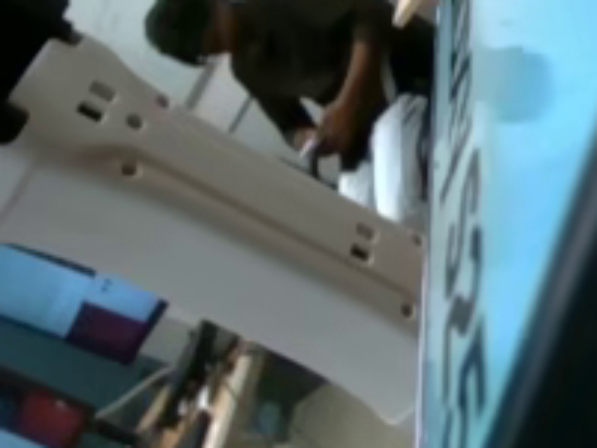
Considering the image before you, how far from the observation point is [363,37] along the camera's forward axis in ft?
8.548

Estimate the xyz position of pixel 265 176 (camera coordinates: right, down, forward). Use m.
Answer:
(-0.010, -0.018, 0.358)

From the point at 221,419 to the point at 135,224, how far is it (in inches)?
57.01

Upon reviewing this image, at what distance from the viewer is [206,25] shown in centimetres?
284.1

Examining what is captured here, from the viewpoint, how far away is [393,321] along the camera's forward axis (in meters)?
0.354

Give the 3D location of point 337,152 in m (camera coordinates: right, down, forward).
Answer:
(0.116, -0.202, 2.758)

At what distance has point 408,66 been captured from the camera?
2.567 meters

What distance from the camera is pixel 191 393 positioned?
2092 mm

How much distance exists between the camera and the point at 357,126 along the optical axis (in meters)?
2.707

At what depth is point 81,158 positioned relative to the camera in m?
0.323

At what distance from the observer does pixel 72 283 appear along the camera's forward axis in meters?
2.238

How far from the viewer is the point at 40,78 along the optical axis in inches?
12.83

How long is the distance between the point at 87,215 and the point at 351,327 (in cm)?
9.8

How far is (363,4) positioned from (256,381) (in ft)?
4.072

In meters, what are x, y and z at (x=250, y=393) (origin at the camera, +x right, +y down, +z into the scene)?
(-0.069, 0.285, 1.749)
